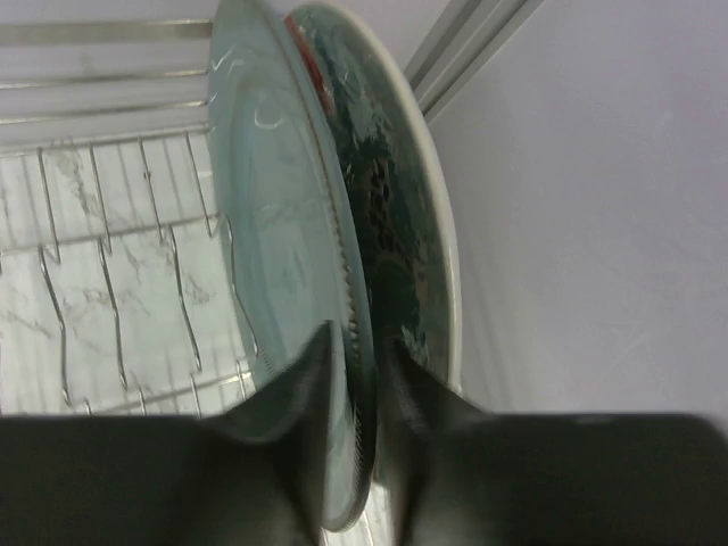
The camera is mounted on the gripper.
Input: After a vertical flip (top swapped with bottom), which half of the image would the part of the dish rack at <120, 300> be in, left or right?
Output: left
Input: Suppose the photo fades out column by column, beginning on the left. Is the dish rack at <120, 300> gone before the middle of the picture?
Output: yes
